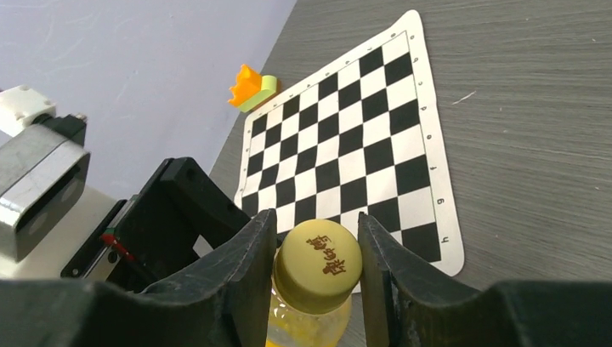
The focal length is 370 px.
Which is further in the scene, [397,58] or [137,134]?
[137,134]

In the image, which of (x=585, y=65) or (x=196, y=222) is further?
(x=585, y=65)

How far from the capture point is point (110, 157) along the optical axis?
652 mm

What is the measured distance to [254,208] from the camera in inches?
21.06

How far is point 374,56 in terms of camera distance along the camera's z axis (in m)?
0.484

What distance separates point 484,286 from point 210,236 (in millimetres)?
215

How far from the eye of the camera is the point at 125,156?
66.4 centimetres

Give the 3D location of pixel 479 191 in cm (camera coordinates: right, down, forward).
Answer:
(15.4, 1.6, 31.6)

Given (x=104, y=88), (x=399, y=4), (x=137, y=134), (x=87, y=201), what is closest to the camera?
(x=87, y=201)

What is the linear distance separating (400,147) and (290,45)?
1.158 ft

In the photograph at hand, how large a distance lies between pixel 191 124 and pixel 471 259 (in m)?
0.580

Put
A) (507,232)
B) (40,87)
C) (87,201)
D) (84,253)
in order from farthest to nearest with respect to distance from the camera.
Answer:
(40,87) > (507,232) > (87,201) > (84,253)

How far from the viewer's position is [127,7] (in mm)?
617

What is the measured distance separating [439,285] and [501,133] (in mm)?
294

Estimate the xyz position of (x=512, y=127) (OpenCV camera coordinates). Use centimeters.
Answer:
(18.4, -4.0, 31.7)

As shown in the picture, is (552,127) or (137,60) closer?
(552,127)

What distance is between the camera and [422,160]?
0.368 m

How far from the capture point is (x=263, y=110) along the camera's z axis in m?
0.627

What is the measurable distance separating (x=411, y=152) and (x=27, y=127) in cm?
31.9

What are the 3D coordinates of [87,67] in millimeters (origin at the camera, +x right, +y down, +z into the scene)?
(-348, -169, 604)

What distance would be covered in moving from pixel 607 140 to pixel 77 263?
0.351m

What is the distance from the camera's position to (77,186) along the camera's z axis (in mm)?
173

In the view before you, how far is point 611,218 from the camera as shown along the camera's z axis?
242mm
